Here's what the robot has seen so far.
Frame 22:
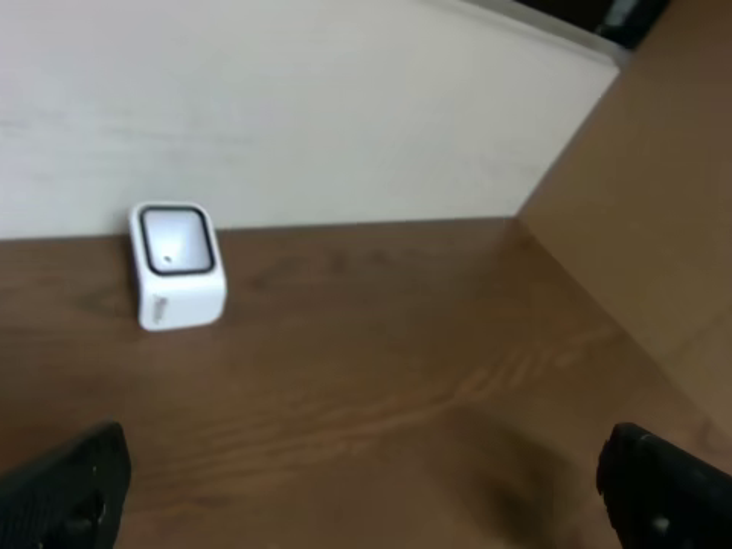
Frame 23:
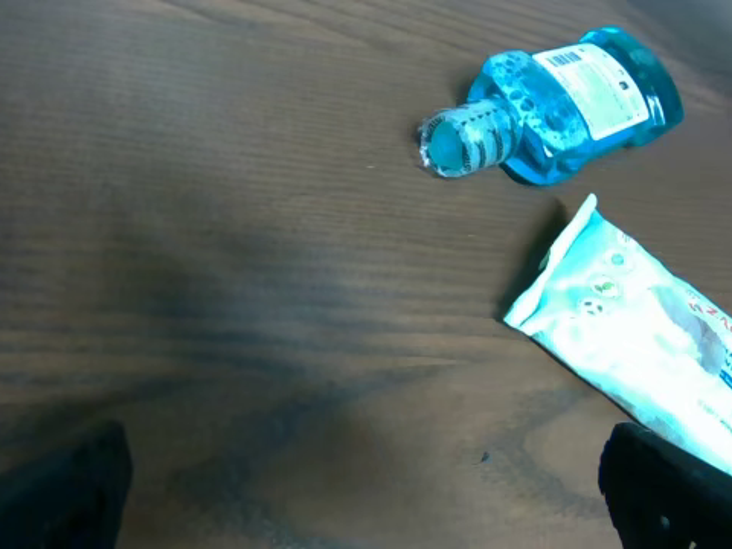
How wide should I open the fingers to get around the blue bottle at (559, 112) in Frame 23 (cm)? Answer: 6.7 cm.
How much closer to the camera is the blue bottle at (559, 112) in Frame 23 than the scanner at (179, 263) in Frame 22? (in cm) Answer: 27.3 cm.
